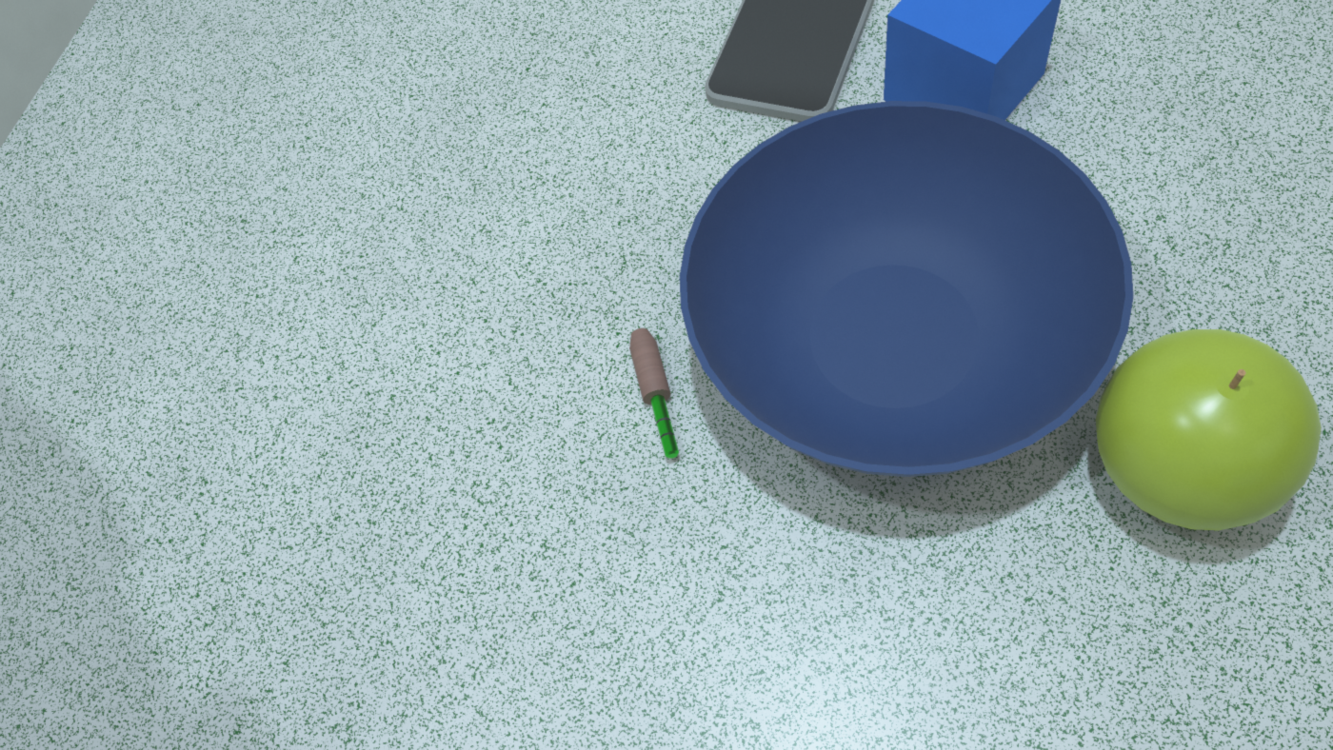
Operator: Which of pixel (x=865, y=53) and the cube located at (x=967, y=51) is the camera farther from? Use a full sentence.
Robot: Looking at pixel (x=865, y=53) and the cube located at (x=967, y=51), the one further back is pixel (x=865, y=53).
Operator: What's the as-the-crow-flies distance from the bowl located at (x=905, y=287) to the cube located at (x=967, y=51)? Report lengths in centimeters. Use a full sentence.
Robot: The cube located at (x=967, y=51) lies at a distance from the bowl located at (x=905, y=287) of about 10.9 centimeters.
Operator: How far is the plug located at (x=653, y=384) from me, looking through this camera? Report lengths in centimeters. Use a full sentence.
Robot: The plug located at (x=653, y=384) lies at roughly 48.4 centimeters from the camera.
